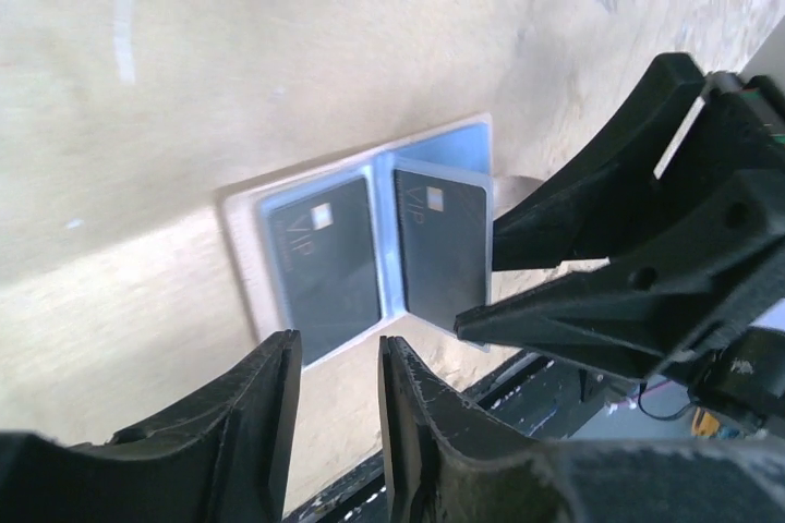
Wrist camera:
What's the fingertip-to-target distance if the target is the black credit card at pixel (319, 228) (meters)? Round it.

Approx. 0.09 m.

